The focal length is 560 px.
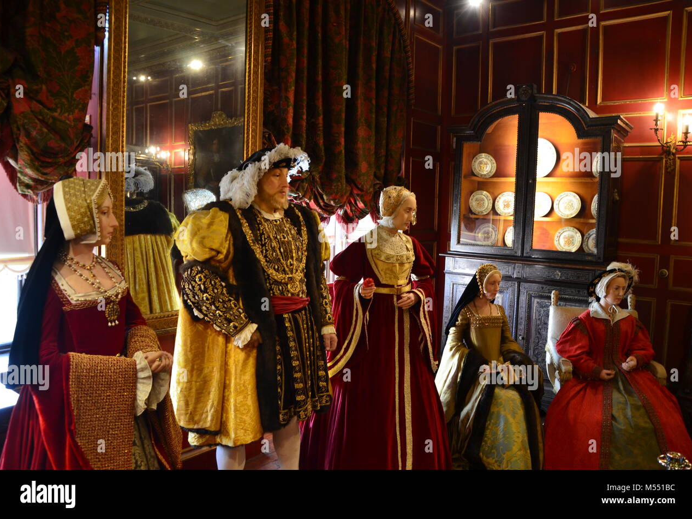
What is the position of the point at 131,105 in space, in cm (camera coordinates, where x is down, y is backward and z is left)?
(-72, -260, 100)

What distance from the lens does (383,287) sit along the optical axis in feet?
9.53

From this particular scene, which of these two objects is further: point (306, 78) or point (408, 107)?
point (408, 107)

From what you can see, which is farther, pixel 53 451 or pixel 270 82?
pixel 270 82

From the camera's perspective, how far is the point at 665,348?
4.44 meters

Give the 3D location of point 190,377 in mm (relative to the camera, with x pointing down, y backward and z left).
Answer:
(459, -2158, 602)

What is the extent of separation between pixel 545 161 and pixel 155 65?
3.17 meters

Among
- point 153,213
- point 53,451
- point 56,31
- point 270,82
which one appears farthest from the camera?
point 270,82

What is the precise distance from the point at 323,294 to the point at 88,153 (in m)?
1.22

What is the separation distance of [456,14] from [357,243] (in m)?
3.41

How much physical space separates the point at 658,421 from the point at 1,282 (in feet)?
10.6

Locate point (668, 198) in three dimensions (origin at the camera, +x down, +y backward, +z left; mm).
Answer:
(-483, -4426, -2574)

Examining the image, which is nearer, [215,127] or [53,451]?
[53,451]

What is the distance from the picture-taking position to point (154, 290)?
9.17ft

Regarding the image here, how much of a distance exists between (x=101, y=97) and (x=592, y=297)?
9.18ft

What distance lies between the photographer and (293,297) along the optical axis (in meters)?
2.30

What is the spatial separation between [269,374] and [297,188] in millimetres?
1679

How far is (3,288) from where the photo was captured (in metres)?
2.45

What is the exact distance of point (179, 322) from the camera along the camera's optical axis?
220cm

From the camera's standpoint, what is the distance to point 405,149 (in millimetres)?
4893

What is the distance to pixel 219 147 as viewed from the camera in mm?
3112

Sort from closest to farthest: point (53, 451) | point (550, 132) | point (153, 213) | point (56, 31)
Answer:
point (53, 451) → point (56, 31) → point (153, 213) → point (550, 132)

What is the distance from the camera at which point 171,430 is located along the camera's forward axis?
193cm
